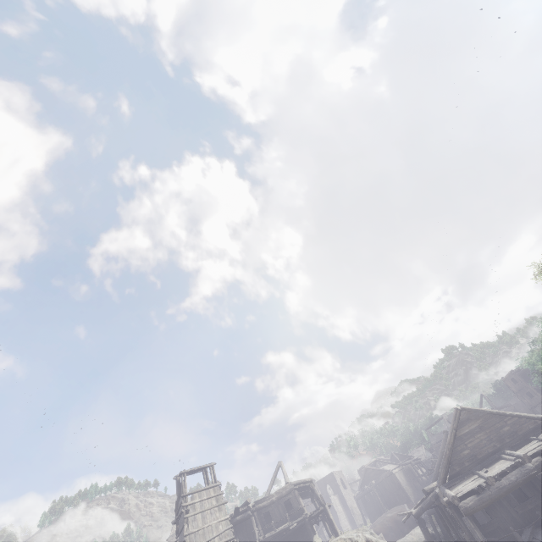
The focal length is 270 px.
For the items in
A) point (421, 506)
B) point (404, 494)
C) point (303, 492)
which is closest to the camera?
point (421, 506)

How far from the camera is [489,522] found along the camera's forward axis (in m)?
15.2

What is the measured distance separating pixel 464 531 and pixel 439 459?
35.0 ft

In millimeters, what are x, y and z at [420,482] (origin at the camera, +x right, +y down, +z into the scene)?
(31181, 44077, 56531)

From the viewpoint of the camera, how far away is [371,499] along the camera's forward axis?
54781 millimetres

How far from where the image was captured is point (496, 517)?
1531cm

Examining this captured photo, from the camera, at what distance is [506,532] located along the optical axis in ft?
48.7

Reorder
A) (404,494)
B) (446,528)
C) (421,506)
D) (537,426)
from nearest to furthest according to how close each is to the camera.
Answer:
(537,426) < (421,506) < (446,528) < (404,494)

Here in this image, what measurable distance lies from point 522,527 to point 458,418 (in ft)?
18.1

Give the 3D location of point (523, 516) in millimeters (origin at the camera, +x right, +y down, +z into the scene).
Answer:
(13963, 13542, 14969)

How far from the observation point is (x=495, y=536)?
14891 millimetres

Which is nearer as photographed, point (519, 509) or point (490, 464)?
point (519, 509)

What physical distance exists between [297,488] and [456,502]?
21567mm

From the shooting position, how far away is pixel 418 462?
5794 centimetres

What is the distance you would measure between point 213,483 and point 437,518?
1089 inches

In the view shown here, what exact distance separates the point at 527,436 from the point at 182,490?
25.6 meters

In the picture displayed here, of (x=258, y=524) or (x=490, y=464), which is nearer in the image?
(x=490, y=464)

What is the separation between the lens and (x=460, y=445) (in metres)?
18.0

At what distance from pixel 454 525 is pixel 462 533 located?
2.92 metres

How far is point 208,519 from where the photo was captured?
21.8 m

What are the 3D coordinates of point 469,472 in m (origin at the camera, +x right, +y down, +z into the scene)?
(12.39, 12.55, 16.91)

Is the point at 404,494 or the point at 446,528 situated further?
the point at 404,494

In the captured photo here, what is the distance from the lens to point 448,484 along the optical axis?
16828mm
